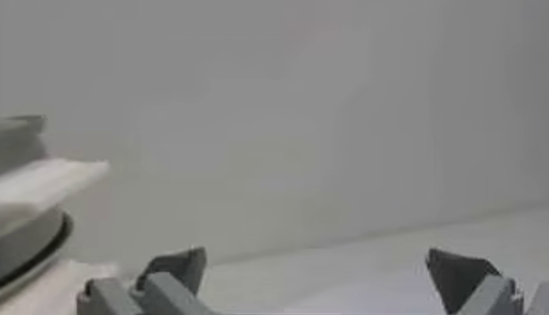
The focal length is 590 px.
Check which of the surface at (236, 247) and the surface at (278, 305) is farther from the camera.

the surface at (236, 247)

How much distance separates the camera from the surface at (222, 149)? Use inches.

25.6 in

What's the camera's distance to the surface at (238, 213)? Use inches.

26.2 in

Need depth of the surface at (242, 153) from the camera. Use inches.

25.6 in

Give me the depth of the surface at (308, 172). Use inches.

25.6 in

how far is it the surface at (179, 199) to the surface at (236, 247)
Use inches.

3.3 in

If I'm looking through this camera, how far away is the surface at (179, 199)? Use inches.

26.2 in

